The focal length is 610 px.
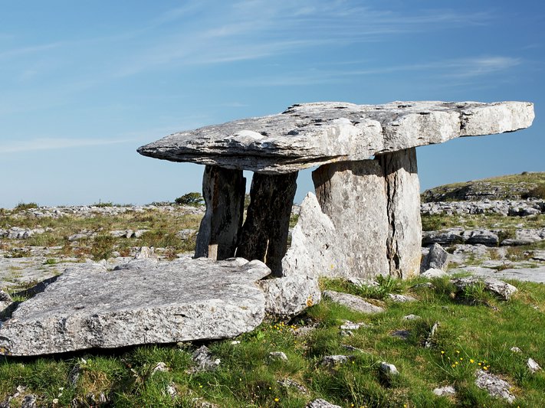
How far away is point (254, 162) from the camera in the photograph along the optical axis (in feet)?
41.9

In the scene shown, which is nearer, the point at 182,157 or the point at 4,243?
the point at 182,157

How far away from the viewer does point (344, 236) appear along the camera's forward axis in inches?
558

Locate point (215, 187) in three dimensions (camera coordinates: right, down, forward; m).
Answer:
(-1.51, -0.42, 15.99)

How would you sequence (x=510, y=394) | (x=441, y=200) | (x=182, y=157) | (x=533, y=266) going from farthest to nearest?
(x=441, y=200) → (x=533, y=266) → (x=182, y=157) → (x=510, y=394)

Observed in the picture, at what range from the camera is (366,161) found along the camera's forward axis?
14698 millimetres

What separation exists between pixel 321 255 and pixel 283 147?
2.54 m

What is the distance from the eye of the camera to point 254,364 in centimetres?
831

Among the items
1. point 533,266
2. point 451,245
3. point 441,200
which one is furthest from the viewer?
point 441,200

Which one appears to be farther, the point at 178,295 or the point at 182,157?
the point at 182,157

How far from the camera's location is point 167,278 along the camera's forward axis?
10672mm

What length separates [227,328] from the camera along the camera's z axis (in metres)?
8.72

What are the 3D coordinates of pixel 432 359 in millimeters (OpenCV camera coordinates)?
(2267, 2202, 8643)

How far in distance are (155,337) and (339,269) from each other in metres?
5.78

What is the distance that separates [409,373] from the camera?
820 centimetres

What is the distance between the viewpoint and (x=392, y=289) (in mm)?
12011

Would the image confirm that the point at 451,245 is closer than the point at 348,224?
No

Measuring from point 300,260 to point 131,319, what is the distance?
453 cm

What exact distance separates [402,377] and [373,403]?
1.93 feet

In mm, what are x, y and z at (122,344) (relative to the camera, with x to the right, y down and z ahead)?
(-2123, 1992, 8608)

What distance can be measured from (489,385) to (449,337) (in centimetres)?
111

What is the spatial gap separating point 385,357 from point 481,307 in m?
3.30

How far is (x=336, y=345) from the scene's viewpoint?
8.87 m
